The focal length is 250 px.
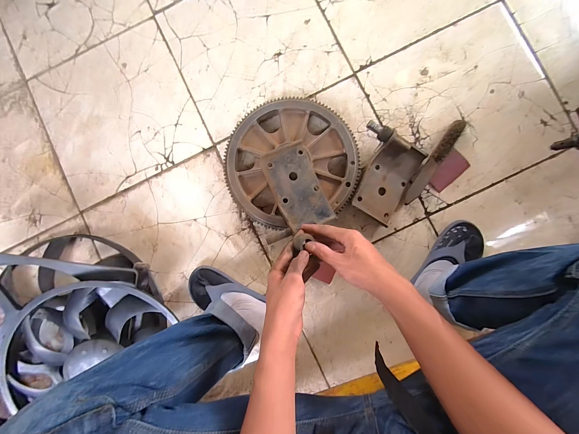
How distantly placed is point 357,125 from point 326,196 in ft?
0.661

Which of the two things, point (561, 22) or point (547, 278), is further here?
point (561, 22)

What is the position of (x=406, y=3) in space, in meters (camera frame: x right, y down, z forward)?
(0.289, -0.530, 0.619)

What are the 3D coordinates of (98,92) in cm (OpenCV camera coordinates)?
(-51.4, -33.5, 67.3)

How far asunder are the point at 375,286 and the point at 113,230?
67.8cm

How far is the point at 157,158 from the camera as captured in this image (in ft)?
2.174

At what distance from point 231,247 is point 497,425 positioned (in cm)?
54.9

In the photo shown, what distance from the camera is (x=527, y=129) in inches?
23.60

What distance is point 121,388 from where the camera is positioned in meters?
0.281

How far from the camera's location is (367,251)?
33.1 cm

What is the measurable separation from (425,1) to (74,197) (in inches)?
40.83

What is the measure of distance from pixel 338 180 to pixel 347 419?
440mm

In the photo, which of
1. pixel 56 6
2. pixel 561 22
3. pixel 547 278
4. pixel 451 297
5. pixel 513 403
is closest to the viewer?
pixel 513 403

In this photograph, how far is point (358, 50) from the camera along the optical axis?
2.069ft

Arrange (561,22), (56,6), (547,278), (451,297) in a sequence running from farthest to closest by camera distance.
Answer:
1. (56,6)
2. (561,22)
3. (451,297)
4. (547,278)

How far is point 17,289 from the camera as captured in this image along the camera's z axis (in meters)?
0.656

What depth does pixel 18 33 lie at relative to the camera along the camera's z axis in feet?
2.246

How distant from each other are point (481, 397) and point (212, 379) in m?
0.345

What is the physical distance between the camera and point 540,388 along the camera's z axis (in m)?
0.249

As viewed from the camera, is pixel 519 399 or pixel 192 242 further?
pixel 192 242

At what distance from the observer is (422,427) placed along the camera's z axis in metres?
0.311

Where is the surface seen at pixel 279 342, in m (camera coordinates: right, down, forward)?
(-0.012, 0.151, 0.301)

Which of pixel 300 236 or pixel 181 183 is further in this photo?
pixel 181 183
